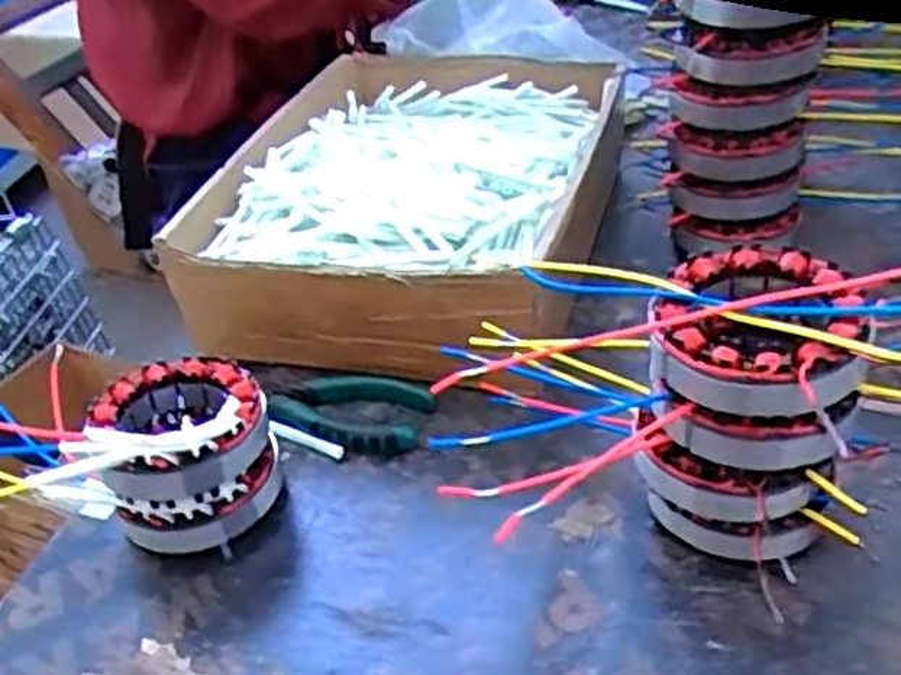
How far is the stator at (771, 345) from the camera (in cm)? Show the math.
Opposite edges: (651, 338), (868, 337)
Real size: about 9.0 cm
Size in the image = sqrt((868 - 651)^2 + (338 - 337)^2) = 217 px
Focal length: about 910 px
Distance from the camera = focal length * real size / size in the image = 910 * 9.0 / 217 = 37.7 cm
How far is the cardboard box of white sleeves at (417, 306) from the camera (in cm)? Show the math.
Opposite edges: (154, 242), (596, 239)
Real size: about 31.6 cm
Size in the image = sqrt((596 - 154)^2 + (242 - 239)^2) = 442 px
Distance from the camera = focal length * real size / size in the image = 910 * 31.6 / 442 = 65.1 cm
